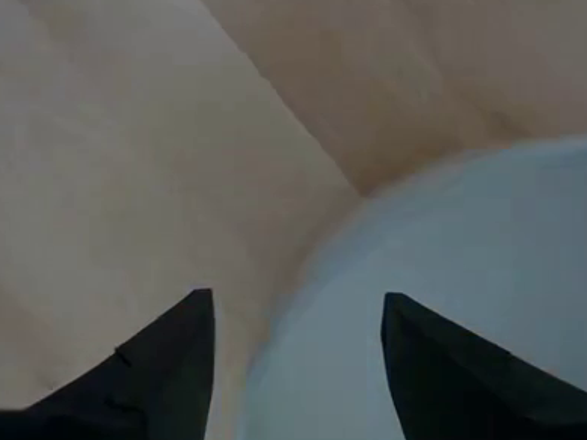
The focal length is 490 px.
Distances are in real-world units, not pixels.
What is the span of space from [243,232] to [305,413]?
0.259 feet

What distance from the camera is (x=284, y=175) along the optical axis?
0.548ft

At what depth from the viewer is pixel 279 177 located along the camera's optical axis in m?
0.17

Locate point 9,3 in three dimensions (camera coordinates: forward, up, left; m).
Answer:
(0.149, 0.069, 0.091)

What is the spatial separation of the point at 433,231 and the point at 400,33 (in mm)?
65

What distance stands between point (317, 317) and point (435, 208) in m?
0.06

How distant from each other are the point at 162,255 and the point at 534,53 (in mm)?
138

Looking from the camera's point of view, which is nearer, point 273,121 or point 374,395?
point 273,121

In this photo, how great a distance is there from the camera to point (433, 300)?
0.18 m

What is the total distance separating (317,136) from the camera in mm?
163

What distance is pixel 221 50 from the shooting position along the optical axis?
0.504ft

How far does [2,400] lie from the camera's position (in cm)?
20.2

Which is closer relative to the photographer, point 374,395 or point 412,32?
point 412,32

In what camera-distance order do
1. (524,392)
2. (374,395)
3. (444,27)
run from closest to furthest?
(524,392) < (444,27) < (374,395)

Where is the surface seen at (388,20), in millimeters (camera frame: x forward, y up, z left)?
(151, 60, -28)

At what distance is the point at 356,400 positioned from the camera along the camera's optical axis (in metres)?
0.19

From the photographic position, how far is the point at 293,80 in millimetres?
157

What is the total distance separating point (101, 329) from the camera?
0.19 m

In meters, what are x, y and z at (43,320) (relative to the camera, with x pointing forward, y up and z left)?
(0.188, -0.041, 0.102)

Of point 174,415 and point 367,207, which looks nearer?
point 174,415

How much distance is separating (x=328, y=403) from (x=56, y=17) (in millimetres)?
169

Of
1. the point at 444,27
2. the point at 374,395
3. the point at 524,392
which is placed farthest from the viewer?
the point at 374,395

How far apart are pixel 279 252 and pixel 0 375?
0.443 ft
